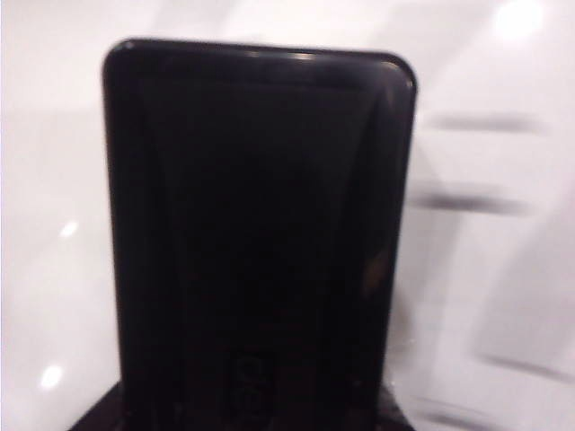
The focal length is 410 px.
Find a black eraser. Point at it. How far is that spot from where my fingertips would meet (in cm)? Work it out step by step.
Where the fingertips would meet: pixel (254, 373), depth ~ 9.6 cm
Black eraser: pixel (256, 233), depth ~ 7.6 cm
Ahead = object depth - fingertip depth = 7.6 - 9.6 = -2.0 cm
Right of the fingertips ~ 0.2 cm
Down from the fingertips ~ -3.3 cm
Distance = sqrt(ahead**2 + right**2 + down**2) = sqrt((-2.0)**2 + 0.2**2 + (-3.3)**2) = 3.9 cm
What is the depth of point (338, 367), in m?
0.082
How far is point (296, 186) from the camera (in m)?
0.073
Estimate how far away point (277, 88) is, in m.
0.069
